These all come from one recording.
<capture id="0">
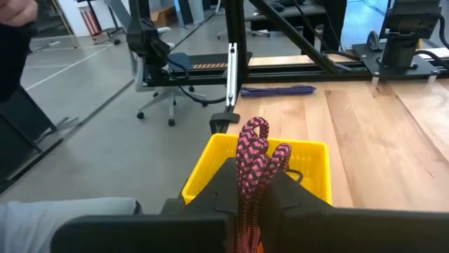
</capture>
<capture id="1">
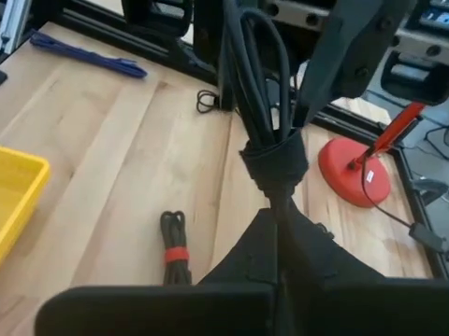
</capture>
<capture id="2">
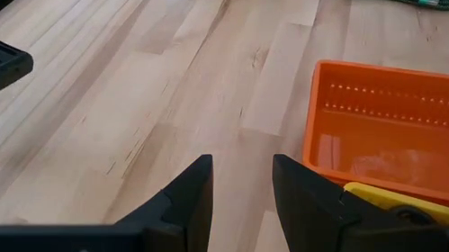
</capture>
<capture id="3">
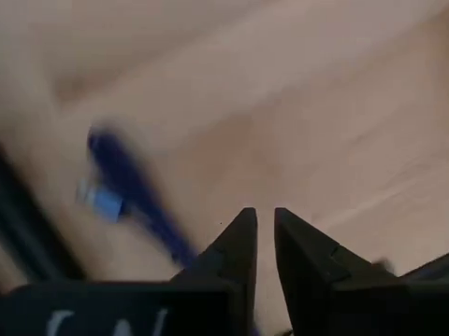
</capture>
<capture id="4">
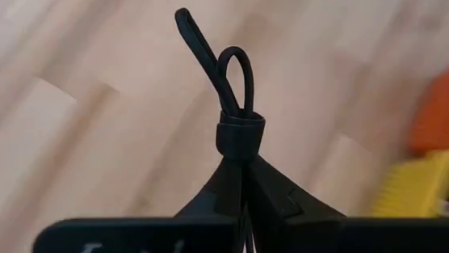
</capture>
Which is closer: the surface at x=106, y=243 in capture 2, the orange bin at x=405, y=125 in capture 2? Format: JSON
{"estimate": "surface at x=106, y=243 in capture 2"}
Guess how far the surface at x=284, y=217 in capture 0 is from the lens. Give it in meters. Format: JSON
{"estimate_m": 0.06}
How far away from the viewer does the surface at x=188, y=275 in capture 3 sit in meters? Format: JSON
{"estimate_m": 0.06}
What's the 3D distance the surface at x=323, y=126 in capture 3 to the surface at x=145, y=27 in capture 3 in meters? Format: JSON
{"estimate_m": 0.13}
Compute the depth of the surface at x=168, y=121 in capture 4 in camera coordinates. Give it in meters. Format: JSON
{"estimate_m": 0.24}
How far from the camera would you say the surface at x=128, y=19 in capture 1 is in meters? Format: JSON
{"estimate_m": 0.17}
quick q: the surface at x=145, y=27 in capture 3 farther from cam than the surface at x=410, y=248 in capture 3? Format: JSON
{"estimate": false}
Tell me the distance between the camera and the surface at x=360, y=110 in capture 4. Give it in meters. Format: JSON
{"estimate_m": 0.27}
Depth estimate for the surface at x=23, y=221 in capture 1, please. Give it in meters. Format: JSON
{"estimate_m": 0.30}
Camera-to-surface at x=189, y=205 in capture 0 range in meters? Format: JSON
{"estimate_m": 0.06}
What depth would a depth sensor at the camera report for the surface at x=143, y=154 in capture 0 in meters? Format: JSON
{"estimate_m": 1.78}
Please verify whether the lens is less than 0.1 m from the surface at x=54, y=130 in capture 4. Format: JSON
{"estimate": false}
